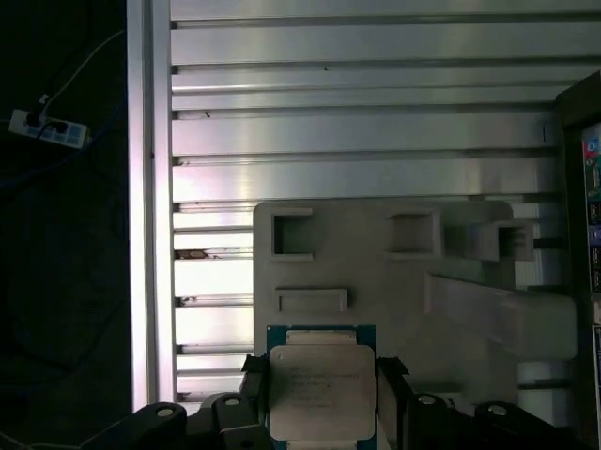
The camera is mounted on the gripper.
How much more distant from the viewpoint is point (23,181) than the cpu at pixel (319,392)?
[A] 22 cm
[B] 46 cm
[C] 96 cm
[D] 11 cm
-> [C] 96 cm
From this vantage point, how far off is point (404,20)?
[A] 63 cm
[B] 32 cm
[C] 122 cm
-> [B] 32 cm
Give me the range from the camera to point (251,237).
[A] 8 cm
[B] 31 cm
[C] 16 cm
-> [B] 31 cm
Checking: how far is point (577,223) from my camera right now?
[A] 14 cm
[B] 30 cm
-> [B] 30 cm
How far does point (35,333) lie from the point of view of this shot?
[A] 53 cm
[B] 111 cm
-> [B] 111 cm
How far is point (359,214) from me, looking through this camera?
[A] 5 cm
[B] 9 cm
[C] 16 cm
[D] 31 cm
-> [D] 31 cm
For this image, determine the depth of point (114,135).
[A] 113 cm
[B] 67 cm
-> [A] 113 cm
